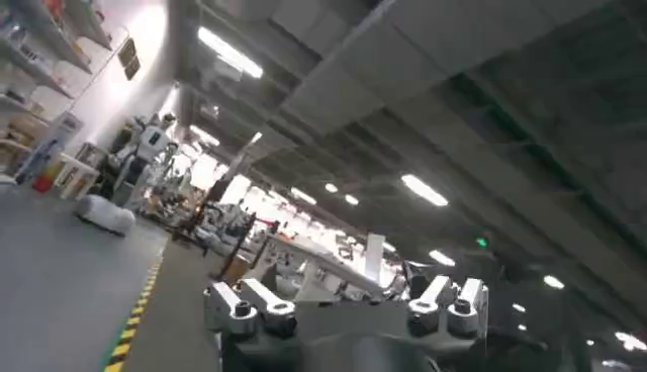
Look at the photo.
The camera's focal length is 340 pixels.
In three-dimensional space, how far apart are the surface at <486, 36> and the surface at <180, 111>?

Approximately 7.95 meters.

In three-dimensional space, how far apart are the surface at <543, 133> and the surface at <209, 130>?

Approximately 7.51 meters.

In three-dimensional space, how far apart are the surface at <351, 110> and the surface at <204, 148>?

Approximately 5.07 meters.

